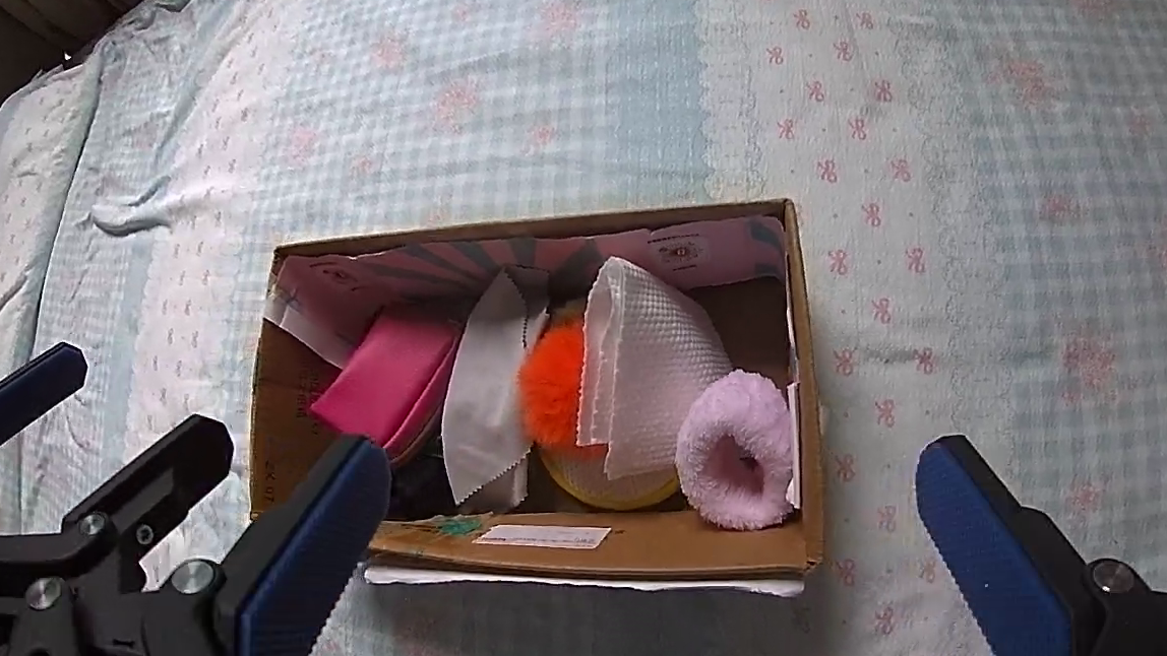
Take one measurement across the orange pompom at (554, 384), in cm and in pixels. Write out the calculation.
Physical span ≈ 6.3 cm
Endpoints: (545, 330), (567, 453)
Span in the image = sqrt((567 - 545)^2 + (453 - 330)^2) = 125 px
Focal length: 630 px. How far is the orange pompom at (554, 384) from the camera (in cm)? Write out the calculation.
Distance from the camera = focal length * physical span / span in the image = 630 * 6.3 / 125 = 31.8 cm
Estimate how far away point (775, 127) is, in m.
0.392
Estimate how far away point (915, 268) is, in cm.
34.2
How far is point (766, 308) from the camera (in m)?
0.351
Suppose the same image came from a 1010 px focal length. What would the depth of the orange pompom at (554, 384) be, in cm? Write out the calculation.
Distance from the camera = focal length * physical span / span in the image = 1010 * 6.3 / 125 = 50.9 cm
